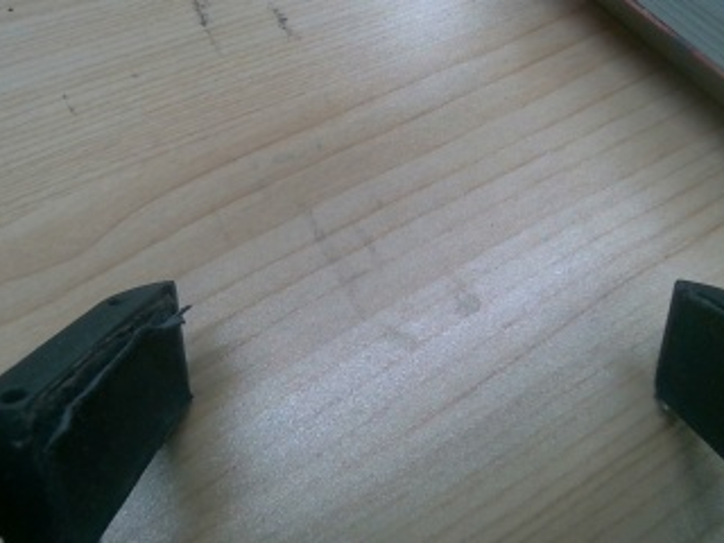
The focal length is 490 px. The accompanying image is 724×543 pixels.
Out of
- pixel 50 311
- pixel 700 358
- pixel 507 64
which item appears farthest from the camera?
pixel 507 64

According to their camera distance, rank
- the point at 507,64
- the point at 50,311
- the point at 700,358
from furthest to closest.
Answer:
the point at 507,64
the point at 50,311
the point at 700,358

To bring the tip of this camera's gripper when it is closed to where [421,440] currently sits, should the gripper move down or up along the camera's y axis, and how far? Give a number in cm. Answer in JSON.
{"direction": "down", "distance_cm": 2.4}

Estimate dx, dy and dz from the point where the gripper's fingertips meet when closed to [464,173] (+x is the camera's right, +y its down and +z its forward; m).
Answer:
(0.014, -0.032, 0.006)

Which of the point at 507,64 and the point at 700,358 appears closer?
the point at 700,358

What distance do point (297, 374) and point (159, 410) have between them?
2.8 centimetres

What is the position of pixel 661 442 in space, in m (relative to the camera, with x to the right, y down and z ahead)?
(0.057, 0.032, 0.092)

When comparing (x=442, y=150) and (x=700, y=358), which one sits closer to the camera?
(x=700, y=358)

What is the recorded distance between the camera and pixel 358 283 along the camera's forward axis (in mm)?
107

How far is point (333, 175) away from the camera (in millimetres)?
120

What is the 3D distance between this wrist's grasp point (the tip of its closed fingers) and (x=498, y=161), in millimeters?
42

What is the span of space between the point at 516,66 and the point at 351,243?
0.072m

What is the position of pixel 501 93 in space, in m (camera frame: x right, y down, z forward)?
(0.037, -0.048, 0.131)

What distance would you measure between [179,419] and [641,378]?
0.091 m

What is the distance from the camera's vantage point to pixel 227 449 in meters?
0.093

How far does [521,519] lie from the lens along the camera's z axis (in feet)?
0.284

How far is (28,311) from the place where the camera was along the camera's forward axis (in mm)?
106

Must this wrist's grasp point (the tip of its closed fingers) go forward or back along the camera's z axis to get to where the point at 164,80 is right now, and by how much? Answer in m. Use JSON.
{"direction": "forward", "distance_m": 0.022}

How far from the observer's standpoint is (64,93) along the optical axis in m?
0.134

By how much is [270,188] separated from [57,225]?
5.0 cm

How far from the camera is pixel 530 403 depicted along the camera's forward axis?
0.095 meters

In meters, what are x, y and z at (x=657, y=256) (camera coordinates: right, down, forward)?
(0.066, -0.003, 0.109)

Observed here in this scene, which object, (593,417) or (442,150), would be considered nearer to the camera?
(593,417)

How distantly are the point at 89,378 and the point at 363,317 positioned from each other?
54 mm

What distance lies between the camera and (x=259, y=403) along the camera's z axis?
3.80 inches

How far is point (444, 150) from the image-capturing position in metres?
0.123

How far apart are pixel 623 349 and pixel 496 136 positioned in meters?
0.059
